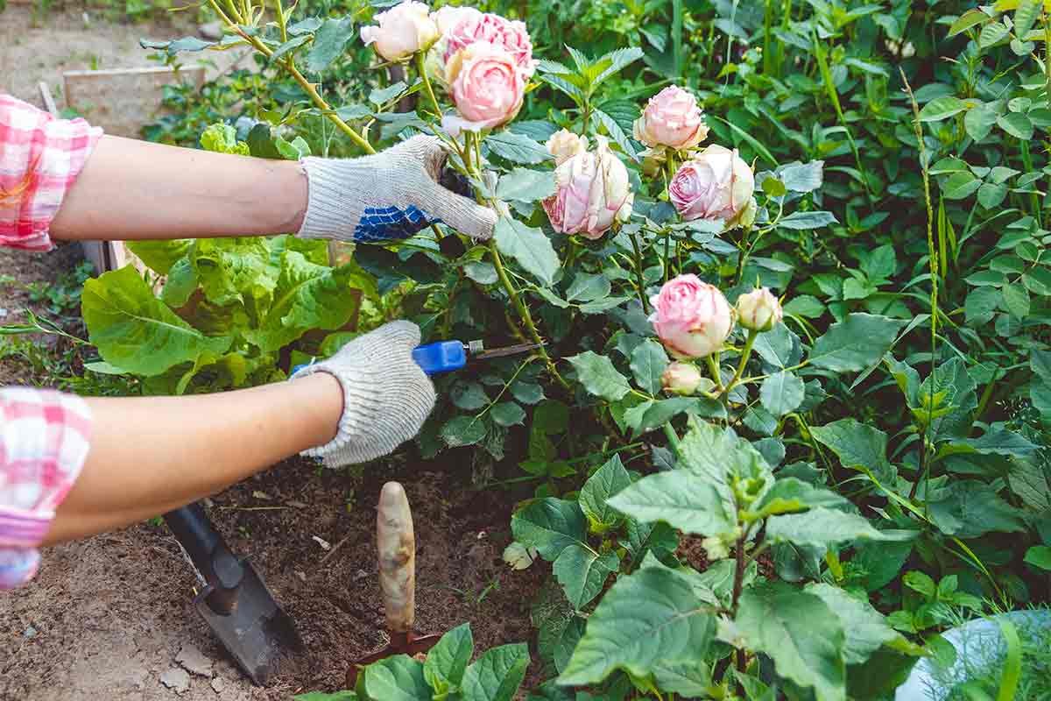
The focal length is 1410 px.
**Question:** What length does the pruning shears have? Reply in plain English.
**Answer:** Best guess, 0.21 m.

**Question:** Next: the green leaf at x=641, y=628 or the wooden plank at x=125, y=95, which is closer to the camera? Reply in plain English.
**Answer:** The green leaf is nearer.

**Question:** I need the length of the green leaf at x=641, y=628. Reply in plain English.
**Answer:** About 0.10 m.

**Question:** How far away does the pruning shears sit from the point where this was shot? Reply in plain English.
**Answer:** Around 1.21 m.

